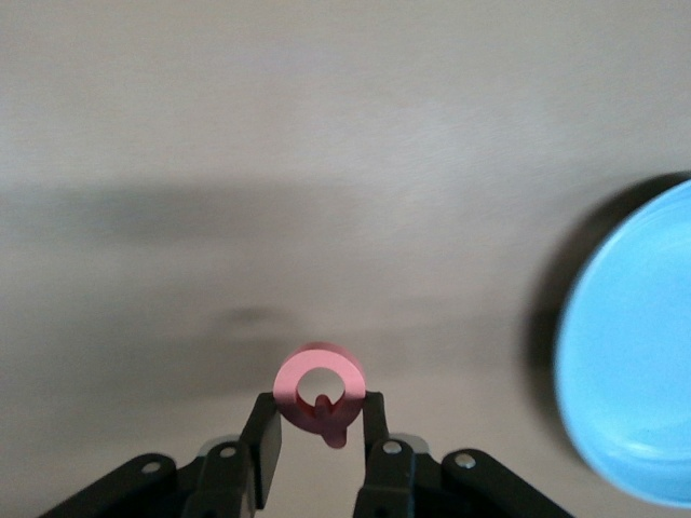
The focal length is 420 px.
Q1. Point to the blue plate.
A1. column 637, row 390

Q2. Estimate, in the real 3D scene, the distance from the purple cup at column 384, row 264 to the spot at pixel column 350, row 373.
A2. No purple cup in this image.

